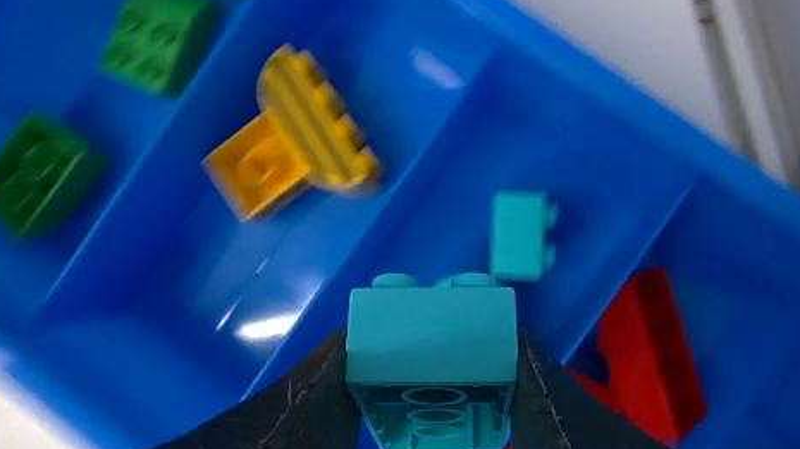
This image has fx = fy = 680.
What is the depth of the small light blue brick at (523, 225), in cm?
25.7
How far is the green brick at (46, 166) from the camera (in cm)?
29.4
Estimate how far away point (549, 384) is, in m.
0.108
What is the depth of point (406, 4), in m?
0.255
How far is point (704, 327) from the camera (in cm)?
28.1
